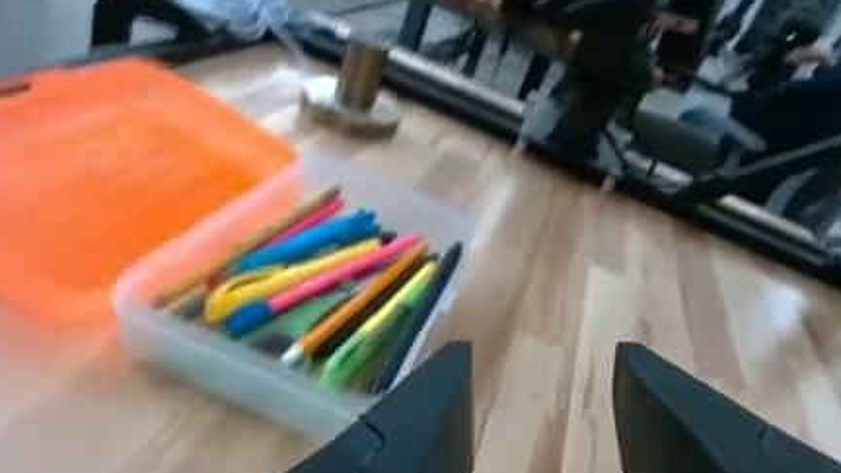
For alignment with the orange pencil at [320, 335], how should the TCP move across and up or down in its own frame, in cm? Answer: left: 10.0, down: 8.7
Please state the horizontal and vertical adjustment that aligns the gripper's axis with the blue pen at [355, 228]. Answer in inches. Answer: left: 4.1, down: 2.5
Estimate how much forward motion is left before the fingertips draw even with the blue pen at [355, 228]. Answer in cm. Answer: 30.4
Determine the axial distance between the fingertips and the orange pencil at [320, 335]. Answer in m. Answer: 0.192
